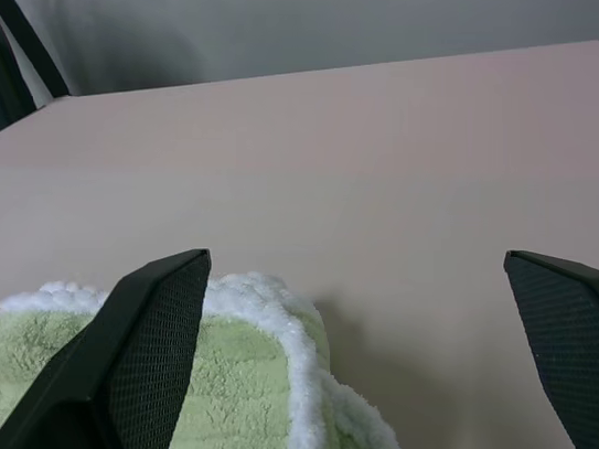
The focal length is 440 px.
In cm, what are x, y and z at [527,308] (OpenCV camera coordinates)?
(5.0, 1.8, 9.3)

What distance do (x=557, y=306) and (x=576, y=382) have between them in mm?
14

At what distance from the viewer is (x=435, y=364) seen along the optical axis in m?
0.161

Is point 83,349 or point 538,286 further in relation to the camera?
point 538,286

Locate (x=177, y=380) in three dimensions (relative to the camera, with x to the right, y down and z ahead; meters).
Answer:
(-0.023, 0.029, 0.081)

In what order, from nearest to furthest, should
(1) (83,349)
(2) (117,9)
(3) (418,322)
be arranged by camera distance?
(1) (83,349), (3) (418,322), (2) (117,9)

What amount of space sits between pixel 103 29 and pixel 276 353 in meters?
0.925

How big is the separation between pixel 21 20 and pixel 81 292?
0.868m

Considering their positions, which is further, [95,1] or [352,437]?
[95,1]

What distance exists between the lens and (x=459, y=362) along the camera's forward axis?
159 millimetres

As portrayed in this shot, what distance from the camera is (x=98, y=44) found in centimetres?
88.9

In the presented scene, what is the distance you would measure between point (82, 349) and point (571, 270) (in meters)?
0.083

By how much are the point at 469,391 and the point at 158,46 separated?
0.885 meters

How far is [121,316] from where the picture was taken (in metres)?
0.067

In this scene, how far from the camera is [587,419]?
0.073 meters

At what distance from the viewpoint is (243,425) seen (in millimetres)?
142

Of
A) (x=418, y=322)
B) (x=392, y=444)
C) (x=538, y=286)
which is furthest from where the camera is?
(x=418, y=322)

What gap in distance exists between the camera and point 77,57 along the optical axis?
914mm

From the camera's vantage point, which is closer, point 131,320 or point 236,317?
point 131,320

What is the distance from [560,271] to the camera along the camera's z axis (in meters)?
0.081

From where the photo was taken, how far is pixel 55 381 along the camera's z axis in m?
0.059

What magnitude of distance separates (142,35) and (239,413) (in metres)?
0.883

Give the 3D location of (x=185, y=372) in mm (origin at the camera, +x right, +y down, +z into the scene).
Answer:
(-22, 29, 86)
